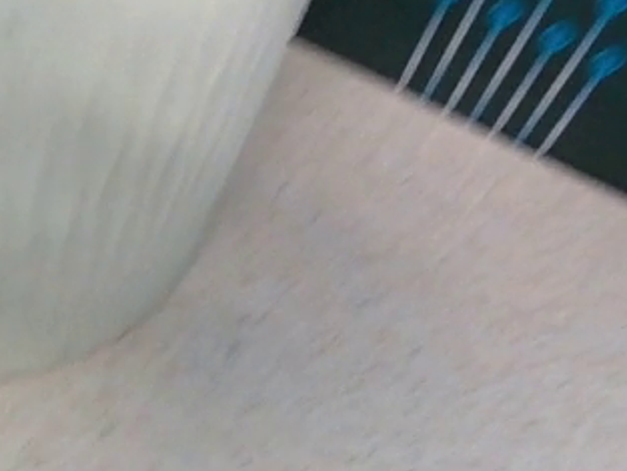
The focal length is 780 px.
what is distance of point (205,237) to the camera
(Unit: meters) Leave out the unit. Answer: 0.408
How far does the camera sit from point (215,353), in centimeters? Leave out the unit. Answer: 36.7
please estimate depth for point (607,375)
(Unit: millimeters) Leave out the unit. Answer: 434
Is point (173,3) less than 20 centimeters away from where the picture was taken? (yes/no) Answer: yes
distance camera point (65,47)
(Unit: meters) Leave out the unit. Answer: 0.163
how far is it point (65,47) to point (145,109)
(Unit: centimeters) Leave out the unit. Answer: 2.8
